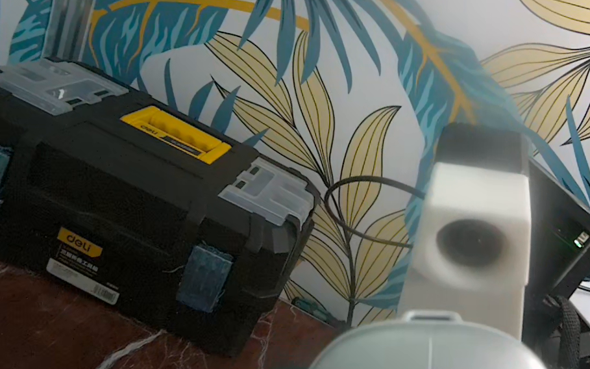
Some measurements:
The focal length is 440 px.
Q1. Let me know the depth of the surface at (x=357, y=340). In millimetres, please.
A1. 89

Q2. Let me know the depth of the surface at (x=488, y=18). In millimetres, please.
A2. 545

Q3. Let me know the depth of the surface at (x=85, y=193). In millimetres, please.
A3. 578

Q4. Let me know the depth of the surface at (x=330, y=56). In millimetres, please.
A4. 650

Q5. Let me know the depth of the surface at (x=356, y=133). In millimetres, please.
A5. 675

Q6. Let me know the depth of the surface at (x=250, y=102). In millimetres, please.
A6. 725

